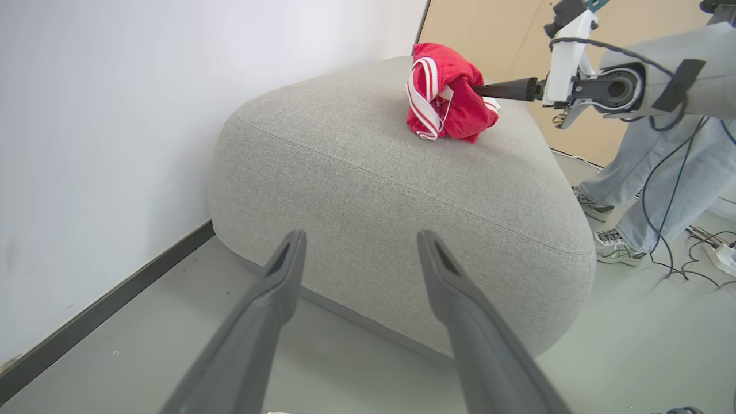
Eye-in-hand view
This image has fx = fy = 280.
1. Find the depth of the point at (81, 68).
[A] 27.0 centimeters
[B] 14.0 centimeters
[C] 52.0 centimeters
[A]
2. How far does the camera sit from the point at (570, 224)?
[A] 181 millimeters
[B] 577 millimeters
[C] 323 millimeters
[C]
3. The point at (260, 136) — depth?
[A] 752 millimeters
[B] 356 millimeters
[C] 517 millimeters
[B]
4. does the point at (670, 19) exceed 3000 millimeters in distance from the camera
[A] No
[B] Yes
[A]
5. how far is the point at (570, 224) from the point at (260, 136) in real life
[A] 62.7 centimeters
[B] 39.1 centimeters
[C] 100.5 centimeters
[B]
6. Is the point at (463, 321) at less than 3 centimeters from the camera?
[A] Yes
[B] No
[B]
